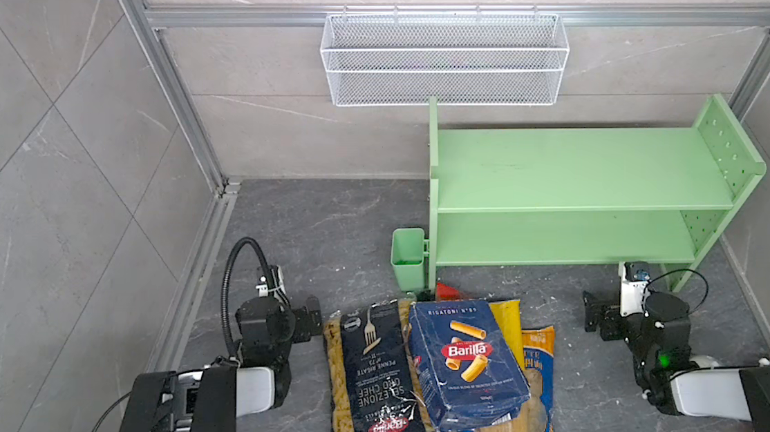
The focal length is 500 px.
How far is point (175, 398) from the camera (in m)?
0.512
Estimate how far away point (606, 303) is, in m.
0.852
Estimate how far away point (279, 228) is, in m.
1.134
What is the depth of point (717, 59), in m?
1.019
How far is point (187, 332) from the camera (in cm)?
99.0
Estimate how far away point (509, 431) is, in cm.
77.2
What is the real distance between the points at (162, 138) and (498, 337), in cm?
80.1
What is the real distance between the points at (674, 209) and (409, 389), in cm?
61.9
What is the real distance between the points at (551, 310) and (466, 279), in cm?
18.1
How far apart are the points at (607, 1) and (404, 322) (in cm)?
69.1
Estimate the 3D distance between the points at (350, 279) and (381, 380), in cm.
28.2
